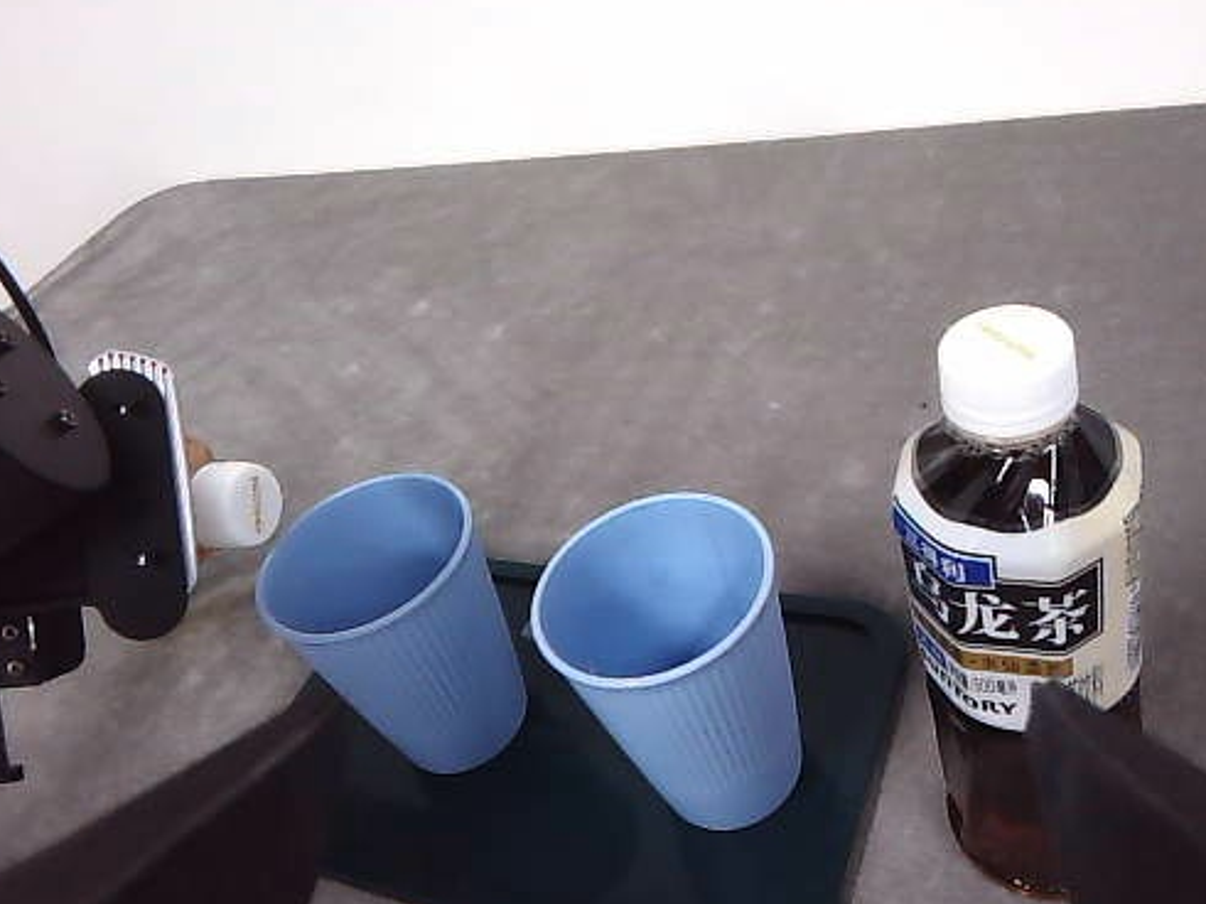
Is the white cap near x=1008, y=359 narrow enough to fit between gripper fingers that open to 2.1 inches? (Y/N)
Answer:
Y
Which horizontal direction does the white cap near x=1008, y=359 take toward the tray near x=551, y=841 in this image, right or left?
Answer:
Left
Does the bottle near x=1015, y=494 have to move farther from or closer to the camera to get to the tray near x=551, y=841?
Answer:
Farther
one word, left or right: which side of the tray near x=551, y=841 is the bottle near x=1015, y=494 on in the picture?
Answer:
Right
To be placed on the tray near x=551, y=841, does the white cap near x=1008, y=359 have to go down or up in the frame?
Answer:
Down
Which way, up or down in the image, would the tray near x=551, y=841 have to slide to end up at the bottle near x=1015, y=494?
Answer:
Up
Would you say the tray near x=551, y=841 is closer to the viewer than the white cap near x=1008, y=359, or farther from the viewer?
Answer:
Farther
